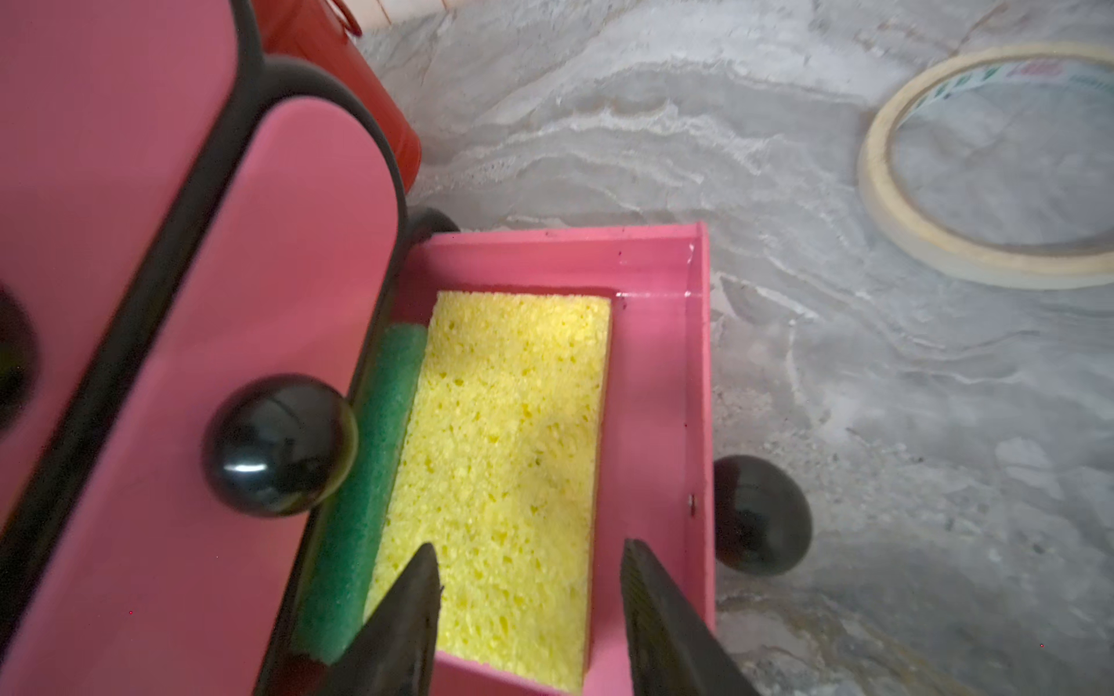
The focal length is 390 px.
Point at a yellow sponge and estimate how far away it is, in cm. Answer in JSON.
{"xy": [496, 470], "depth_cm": 14.5}
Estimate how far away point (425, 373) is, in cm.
16.5
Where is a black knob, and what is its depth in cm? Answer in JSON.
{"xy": [280, 438], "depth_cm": 8.6}
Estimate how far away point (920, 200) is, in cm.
15.0
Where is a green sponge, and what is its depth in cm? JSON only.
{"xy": [331, 615], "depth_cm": 13.5}
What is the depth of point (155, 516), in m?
0.079
